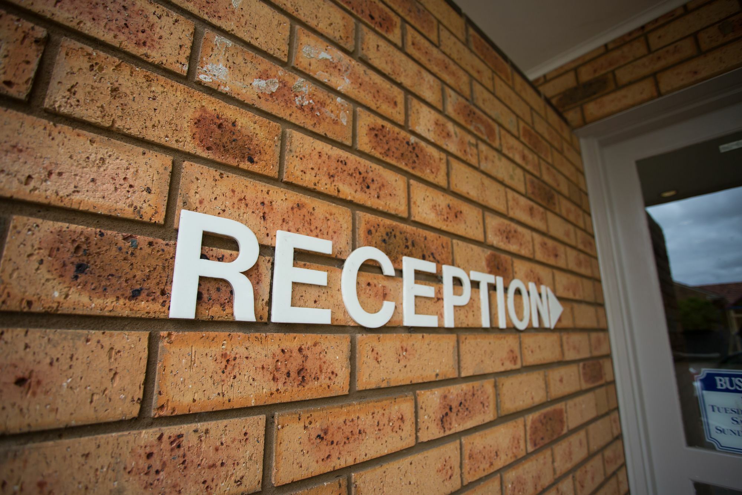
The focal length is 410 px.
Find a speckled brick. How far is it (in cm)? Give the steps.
Position in the image: (158, 111)
Edges: (53, 73), (276, 153)
Size in the image = √((276 - 53)² + (153 - 73)²) = 237 px
Actual size ≈ 22.9 cm
Distance from the camera = focal length · actual size / size in the image = 410 · 22.9 / 237 = 39.6 cm
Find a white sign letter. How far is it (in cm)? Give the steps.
Position in the image: (211, 267)
Edges: (208, 215), (236, 319)
Size in the image = √((236 - 208)² + (319 - 215)²) = 108 px
Actual size ≈ 10.4 cm
Distance from the camera = focal length · actual size / size in the image = 410 · 10.4 / 108 = 39.5 cm
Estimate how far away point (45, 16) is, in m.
0.356
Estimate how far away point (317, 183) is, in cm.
50.9
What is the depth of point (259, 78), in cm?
47.9
